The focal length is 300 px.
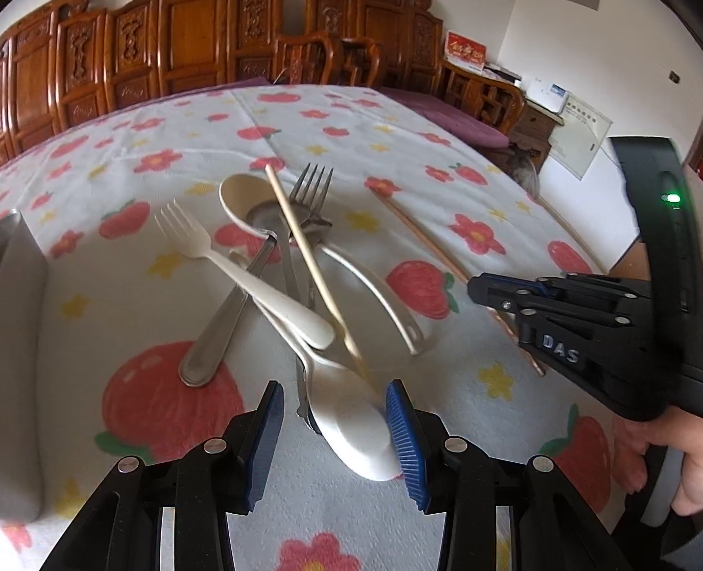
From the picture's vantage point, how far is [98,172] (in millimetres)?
237

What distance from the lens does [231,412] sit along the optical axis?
122 millimetres

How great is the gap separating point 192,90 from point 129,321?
3.772 ft

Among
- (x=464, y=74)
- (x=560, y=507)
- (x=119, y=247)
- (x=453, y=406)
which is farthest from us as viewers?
(x=464, y=74)

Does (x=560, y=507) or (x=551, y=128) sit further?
(x=551, y=128)

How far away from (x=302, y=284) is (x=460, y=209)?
0.615 ft

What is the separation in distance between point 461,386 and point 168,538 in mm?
167

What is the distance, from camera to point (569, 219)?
1.339m

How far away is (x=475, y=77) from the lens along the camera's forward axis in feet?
3.376

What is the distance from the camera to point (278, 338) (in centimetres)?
15.2

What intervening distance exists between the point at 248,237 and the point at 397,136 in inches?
11.46

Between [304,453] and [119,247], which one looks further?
[119,247]

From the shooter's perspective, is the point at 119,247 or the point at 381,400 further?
the point at 119,247

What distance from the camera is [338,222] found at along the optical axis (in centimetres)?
22.5

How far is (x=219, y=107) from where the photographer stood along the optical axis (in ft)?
1.269

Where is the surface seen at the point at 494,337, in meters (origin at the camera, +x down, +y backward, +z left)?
(0.032, -0.181, -0.095)

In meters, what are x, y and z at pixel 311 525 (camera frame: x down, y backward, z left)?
(0.099, -0.095, 0.015)

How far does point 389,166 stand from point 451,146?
176mm

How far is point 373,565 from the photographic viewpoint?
86 mm

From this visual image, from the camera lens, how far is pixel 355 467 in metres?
0.113

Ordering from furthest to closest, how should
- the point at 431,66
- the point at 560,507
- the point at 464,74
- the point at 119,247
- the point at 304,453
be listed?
the point at 431,66 → the point at 464,74 → the point at 119,247 → the point at 304,453 → the point at 560,507

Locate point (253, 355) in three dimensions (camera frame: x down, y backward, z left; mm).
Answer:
(35, -143, 49)

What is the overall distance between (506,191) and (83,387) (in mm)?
459
